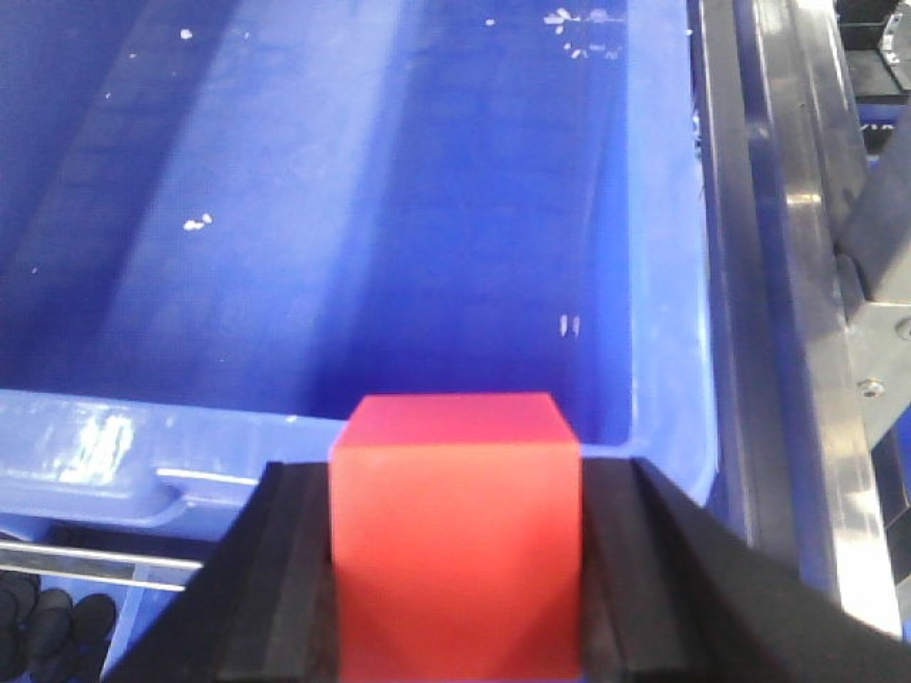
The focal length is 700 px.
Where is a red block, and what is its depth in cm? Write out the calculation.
Location: (456, 534)
Edges: (330, 537), (581, 537)
Size in the image = 581 - 330 = 251 px
Physical size: about 3.3 cm
Depth = focal length * physical size / size in the image = 700 * 3.3 / 251 = 9.2 cm
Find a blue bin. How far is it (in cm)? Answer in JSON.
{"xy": [357, 256], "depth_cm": 38.6}
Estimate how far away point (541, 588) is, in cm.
9.4
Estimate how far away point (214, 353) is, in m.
0.362
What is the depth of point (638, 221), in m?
0.175
